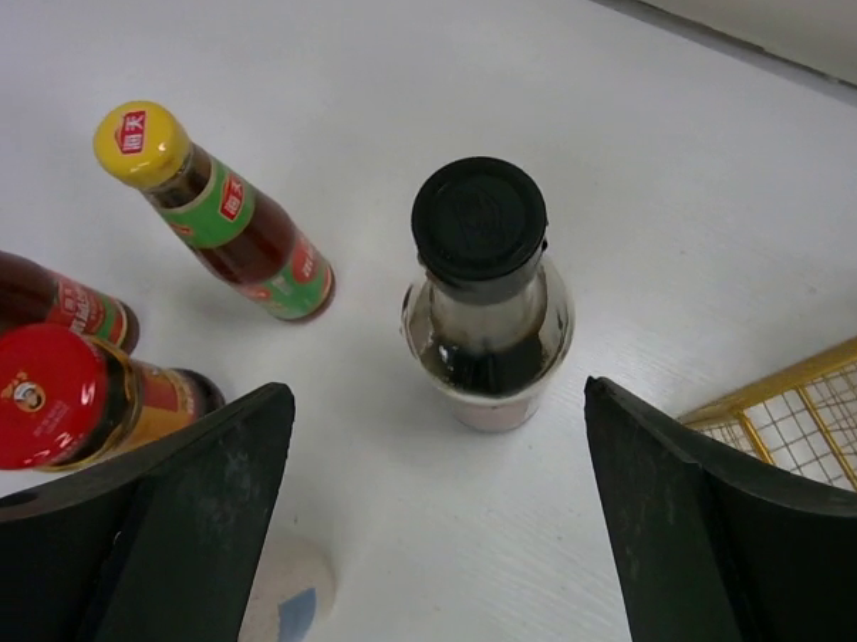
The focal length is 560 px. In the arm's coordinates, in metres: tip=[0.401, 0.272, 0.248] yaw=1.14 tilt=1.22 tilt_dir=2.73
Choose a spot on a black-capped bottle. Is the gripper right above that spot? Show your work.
Black-capped bottle: at (479, 316)
Spot straight below the gripper: (473, 465)
Offset right in the picture ≈ 0.012 m
Offset up in the picture ≈ 0.020 m
Picture right, in the arm's axes = (cos(yaw), sin(yaw)) = (cos(1.14), sin(1.14)) = (0.418, 0.909)
Picture up, in the arm's axes = (-sin(yaw), cos(yaw)) = (-0.909, 0.418)
Move = offset right × picture right + offset up × picture up = 0.012 × (0.418, 0.909) + 0.020 × (-0.909, 0.418) = (-0.013, 0.019) m
New position = tip + move = (0.401, 0.272) + (-0.013, 0.019) = (0.388, 0.291) m
Distance to move = √((-0.013)² + 0.019²) = 0.023 m
Lined up (within 0.02 m)? 0.023 ≥ 0.02, so no
